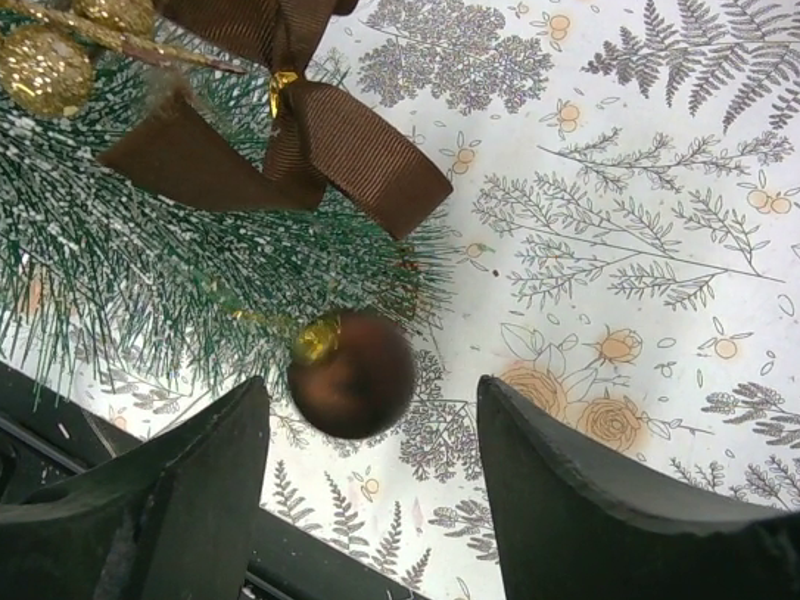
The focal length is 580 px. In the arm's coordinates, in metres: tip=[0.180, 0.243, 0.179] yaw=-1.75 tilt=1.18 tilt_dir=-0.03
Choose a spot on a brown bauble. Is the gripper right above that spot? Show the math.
Brown bauble: at (351, 375)
Going straight down, the gripper lands at: (485, 441)
Error right in the image: about -0.022 m
Error up in the image: about 0.013 m
Image right, in the arm's axes = (cos(yaw), sin(yaw)) = (cos(-1.75), sin(-1.75)) = (-0.178, -0.984)
Image up, in the arm's axes = (-sin(yaw), cos(yaw)) = (0.984, -0.178)
Move = error right * image right + error up * image up = -0.022 * (-0.178, -0.984) + 0.013 * (0.984, -0.178) = (0.017, 0.019) m
New position = tip + move = (0.180, 0.243) + (0.017, 0.019) = (0.197, 0.262) m
Length of the move = sqrt(0.017^2 + 0.019^2) = 0.025 m
Lined up (within 0.02 m)? 0.025 >= 0.02, so no
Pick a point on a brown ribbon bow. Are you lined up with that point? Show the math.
Brown ribbon bow: at (285, 100)
Going straight down, the gripper lands at: (485, 441)
Error right in the image: about -0.009 m
Error up in the image: about 0.068 m
Image right, in the arm's axes = (cos(yaw), sin(yaw)) = (cos(-1.75), sin(-1.75)) = (-0.178, -0.984)
Image up, in the arm's axes = (-sin(yaw), cos(yaw)) = (0.984, -0.178)
Move = error right * image right + error up * image up = -0.009 * (-0.178, -0.984) + 0.068 * (0.984, -0.178) = (0.069, -0.003) m
New position = tip + move = (0.180, 0.243) + (0.069, -0.003) = (0.249, 0.240) m
Length of the move = sqrt(0.069^2 + (-0.003)^2) = 0.069 m
Lined up (within 0.02 m)? 0.069 >= 0.02, so no
